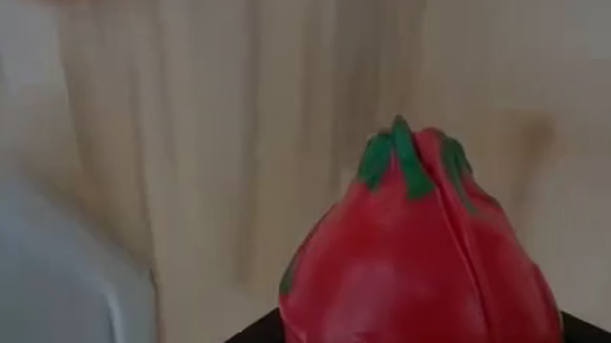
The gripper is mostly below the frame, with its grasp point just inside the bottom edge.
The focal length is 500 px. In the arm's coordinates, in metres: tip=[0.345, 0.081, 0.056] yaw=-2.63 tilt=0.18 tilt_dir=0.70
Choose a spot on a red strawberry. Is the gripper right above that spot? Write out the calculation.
Red strawberry: pixel (422, 325)
Going straight down, the gripper lands at: (415, 330)
Gap right in the picture ≈ 0.004 m
Gap up in the picture ≈ 0.022 m
Picture right, in the arm's axes = (cos(yaw), sin(yaw)) = (cos(-2.63), sin(-2.63)) = (-0.872, -0.490)
Picture up, in the arm's axes = (-sin(yaw), cos(yaw)) = (0.490, -0.872)
Move = gap right × picture right + gap up × picture up = 0.004 × (-0.872, -0.490) + 0.022 × (0.490, -0.872) = (0.007, -0.021) m
New position = tip + move = (0.345, 0.081) + (0.007, -0.021) = (0.352, 0.060) m
Distance to move = √(0.007² + (-0.021)²) = 0.022 m
Lined up (within 0.02 m)? 0.022 ≥ 0.02, so no
